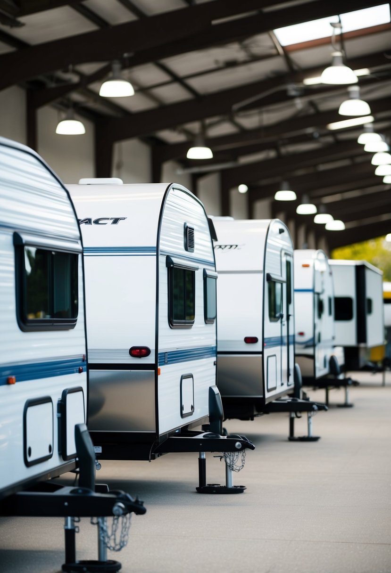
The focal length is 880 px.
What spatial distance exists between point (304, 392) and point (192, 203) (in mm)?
4774

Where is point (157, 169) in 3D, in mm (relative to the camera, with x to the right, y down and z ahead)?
(-951, -2942, 22062)

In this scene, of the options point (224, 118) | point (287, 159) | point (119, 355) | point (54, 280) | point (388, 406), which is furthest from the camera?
point (287, 159)

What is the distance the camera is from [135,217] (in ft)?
24.1

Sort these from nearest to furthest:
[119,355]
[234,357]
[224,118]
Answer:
1. [119,355]
2. [234,357]
3. [224,118]

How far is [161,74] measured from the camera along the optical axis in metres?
17.3

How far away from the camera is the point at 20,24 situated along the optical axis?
1248 centimetres

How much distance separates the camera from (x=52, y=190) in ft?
18.9

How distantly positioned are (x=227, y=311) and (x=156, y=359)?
128 inches

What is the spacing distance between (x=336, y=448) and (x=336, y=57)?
6617 millimetres

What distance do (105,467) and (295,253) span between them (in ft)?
20.5

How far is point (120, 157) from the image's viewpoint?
65.0 ft

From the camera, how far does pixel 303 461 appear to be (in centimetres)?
994

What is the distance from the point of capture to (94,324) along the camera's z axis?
7.29m

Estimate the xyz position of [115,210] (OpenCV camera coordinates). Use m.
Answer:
(-0.68, -0.65, 7.46)

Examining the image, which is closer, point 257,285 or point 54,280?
point 54,280

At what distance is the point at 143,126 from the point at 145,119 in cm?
17

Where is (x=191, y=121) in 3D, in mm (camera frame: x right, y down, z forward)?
(-82, -3587, 19047)

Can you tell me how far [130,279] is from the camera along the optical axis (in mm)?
7203

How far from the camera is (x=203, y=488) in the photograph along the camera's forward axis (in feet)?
26.5

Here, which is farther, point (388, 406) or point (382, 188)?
point (382, 188)

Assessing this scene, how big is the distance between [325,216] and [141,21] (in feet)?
57.7

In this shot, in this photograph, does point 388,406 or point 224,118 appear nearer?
point 388,406
